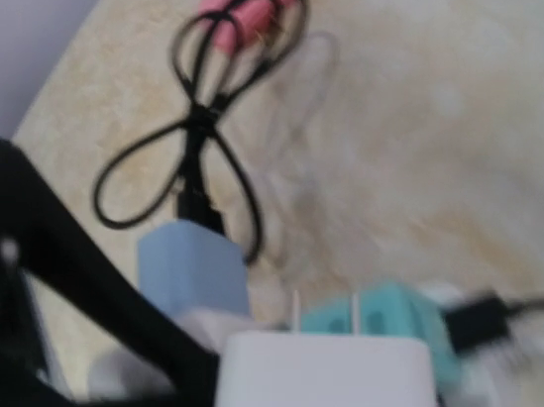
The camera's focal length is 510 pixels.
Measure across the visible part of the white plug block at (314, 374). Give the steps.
Real size ~ 3.9 cm
Endpoints: (220, 374), (431, 374)
Size in pixels = 431 - 220 = 211 px
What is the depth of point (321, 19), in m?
0.271
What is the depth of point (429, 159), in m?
0.206
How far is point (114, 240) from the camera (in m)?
0.315
